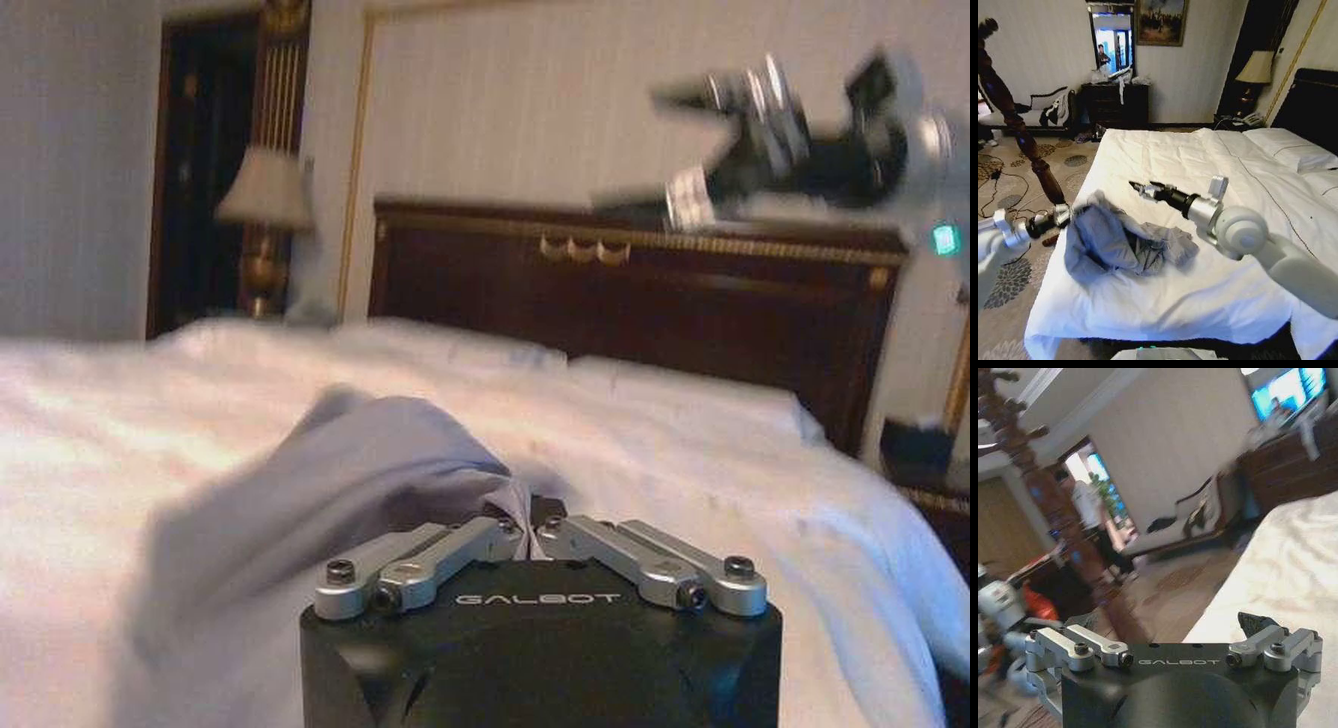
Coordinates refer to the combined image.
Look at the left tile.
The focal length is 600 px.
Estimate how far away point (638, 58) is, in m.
2.06
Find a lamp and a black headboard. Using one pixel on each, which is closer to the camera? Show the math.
Lamp: pixel (267, 192), depth ≈ 254.9 cm
Black headboard: pixel (637, 304), depth ≈ 205.4 cm
Compare the depths: 205.4 < 254.9
Closer: black headboard
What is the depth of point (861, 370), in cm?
174.6
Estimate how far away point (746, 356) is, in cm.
189.2
